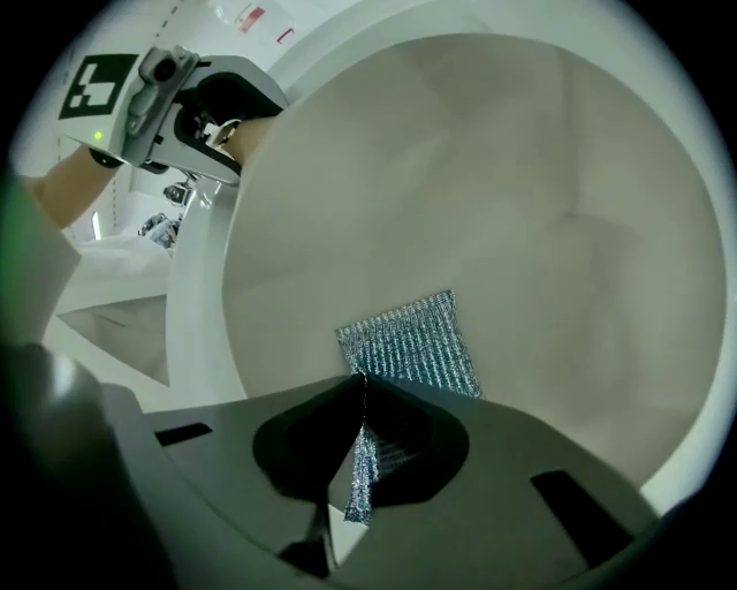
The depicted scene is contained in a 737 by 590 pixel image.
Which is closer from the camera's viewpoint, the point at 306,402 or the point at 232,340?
the point at 306,402

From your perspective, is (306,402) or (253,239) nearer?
(306,402)

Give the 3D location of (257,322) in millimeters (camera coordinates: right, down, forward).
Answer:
(-74, 20, 105)

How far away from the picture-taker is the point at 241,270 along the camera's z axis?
0.105 meters

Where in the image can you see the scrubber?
(413, 345)

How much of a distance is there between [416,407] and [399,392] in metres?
0.015

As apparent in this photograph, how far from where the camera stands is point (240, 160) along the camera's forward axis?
0.106m

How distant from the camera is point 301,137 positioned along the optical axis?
10.2 cm

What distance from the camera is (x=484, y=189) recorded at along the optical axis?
0.361 feet

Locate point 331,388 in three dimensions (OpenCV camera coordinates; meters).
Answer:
(-0.019, 0.051, 0.083)

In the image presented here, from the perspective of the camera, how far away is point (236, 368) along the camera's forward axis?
0.087 meters

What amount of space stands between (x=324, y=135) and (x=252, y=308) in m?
0.141

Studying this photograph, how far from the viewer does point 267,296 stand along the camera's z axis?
0.369ft

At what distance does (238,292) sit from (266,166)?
0.093 meters

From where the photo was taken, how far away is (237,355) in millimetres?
91

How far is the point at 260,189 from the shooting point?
10.3 centimetres

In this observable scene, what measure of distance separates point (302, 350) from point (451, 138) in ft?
0.651
